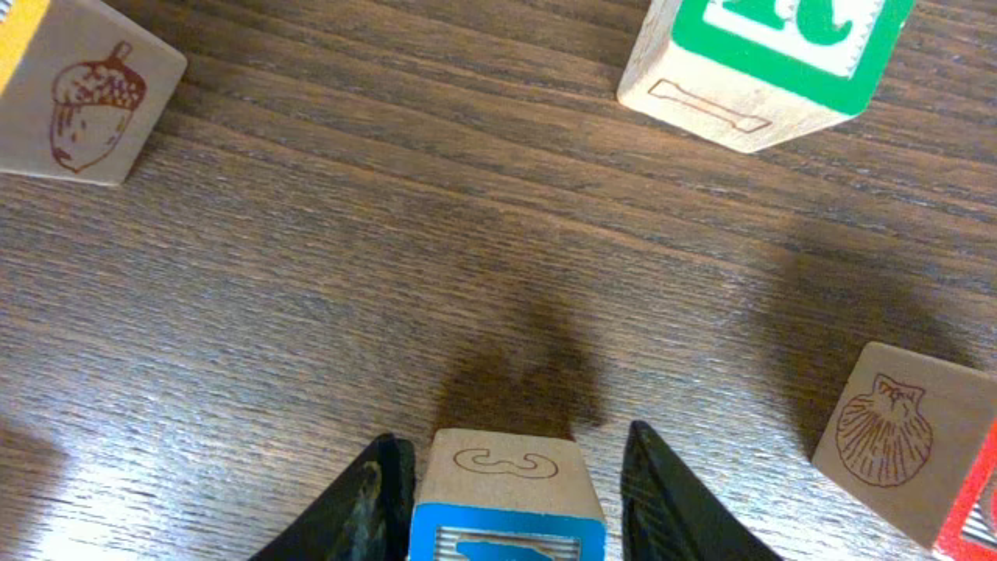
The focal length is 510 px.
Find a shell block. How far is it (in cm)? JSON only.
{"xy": [905, 437], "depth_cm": 8.7}
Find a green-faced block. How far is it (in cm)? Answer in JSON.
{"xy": [765, 45], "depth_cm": 7.1}
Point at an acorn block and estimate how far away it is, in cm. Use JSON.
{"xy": [78, 94], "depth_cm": 8.3}
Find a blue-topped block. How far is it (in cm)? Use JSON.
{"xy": [507, 502], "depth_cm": 7.9}
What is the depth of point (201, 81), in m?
0.103
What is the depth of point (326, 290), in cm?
10.6
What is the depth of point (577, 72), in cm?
10.2
